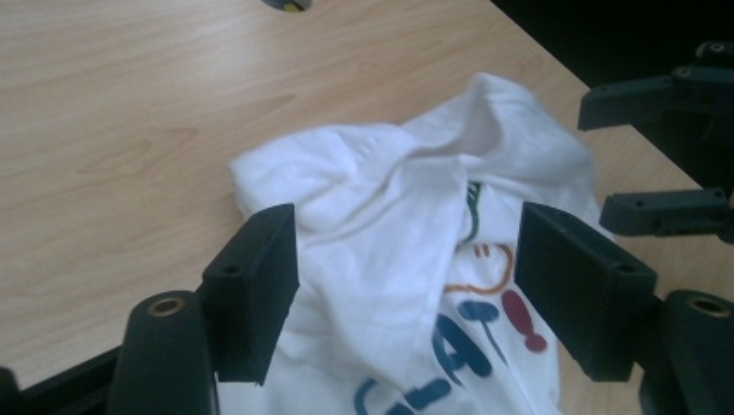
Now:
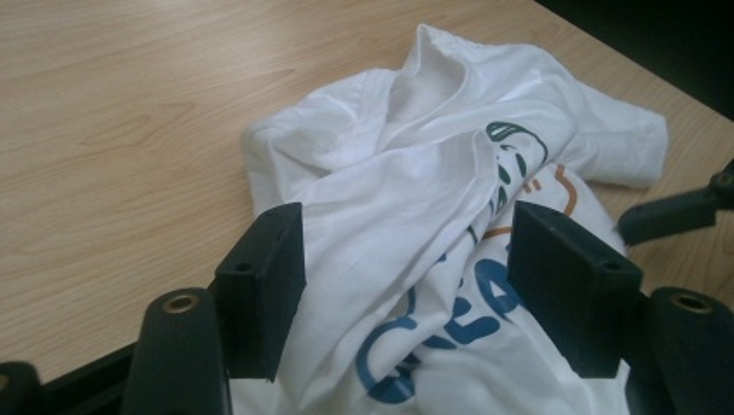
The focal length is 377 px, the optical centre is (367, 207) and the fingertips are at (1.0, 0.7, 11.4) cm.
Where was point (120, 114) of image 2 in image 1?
[120, 139]
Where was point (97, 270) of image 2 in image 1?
[107, 314]
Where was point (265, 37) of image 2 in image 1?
[267, 54]
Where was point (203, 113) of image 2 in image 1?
[205, 141]
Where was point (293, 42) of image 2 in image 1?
[295, 62]
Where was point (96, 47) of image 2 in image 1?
[90, 57]
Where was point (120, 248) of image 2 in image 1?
[128, 290]
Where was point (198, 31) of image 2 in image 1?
[198, 44]
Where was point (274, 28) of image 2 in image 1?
[276, 44]
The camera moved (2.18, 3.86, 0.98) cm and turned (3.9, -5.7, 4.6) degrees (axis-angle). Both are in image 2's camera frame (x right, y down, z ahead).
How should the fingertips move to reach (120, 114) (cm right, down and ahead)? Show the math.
Match in image 1: (120, 139)
Lens distortion: small
With the camera's turn undone = (120, 139) rotated by (-3.9, 5.7, -4.6) degrees = (169, 186)
Disparity in y = 186 - 114 = 72 px
Pixels from centre = 186 - 207 = -21 px
Depth = (focal length * move down - pixels from centre * move ahead) / disparity = (377 * 3.86 - (-21) * 0.98) / 72 = (1455.22 - (-20.58)) / 72 = 1475.8 / 72 = 20.5 cm
Right of the camera ≈ -13.6 cm
Down from the camera ≈ -5.1 cm
From the fingertips = (right, down, depth) - fingertips = (-13.6, -5.1, 20.5) - (1.0, 0.7, 11.4) = (-14.6, -5.8, 9.1) cm
Would closing now pinch that exact spot? no
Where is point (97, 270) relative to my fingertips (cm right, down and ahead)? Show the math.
Match in image 1: (107, 314)
Lens distortion: small
With the camera's turn undone = (107, 314) rotated by (-3.9, 5.7, -4.6) degrees = (164, 353)
Disparity in y = 353 - 270 = 83 px
Pixels from centre = 353 - 207 = 146 px
Depth = (focal length * move down - pixels from centre * move ahead) / disparity = (377 * 3.86 - 146 * 0.98) / 83 = (1455.22 - 143.08) / 83 = 1312.14 / 83 = 15.8 cm
Right of the camera = (x - centre x) * depth / focal length = (97 - 367) * 15.8 / 377 = -11.3 cm
Down from the camera = (y - centre y) * depth / focal length = (270 - 207) * 15.8 / 377 = 2.6 cm
From the fingertips = (right, down, depth) - fingertips = (-11.3, 2.6, 15.8) - (1.0, 0.7, 11.4) = (-12.3, 1.9, 4.4) cm
Would closing now pinch that exact spot? no
